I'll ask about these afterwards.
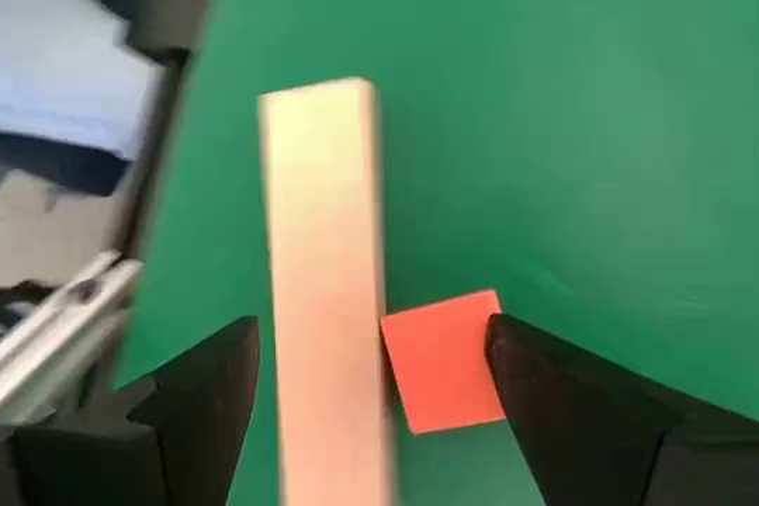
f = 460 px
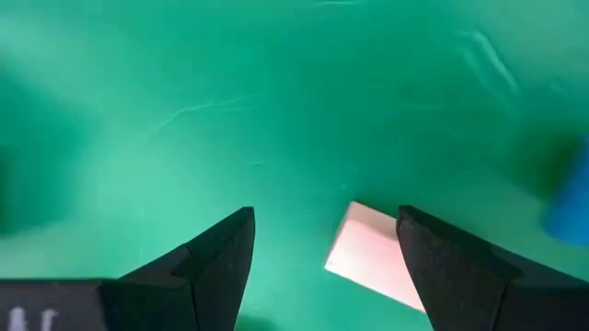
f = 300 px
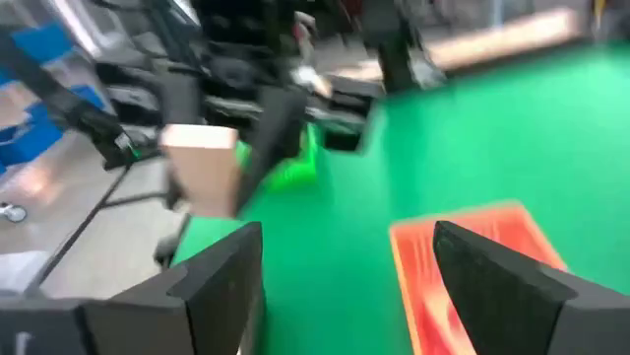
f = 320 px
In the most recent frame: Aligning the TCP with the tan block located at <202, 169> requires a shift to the left.
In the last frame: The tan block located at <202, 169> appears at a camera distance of one hundred fifty-five millimetres.
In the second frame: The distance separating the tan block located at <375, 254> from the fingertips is thirty millimetres.
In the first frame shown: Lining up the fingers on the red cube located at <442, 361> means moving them seventeen millimetres to the right and eight millimetres down.
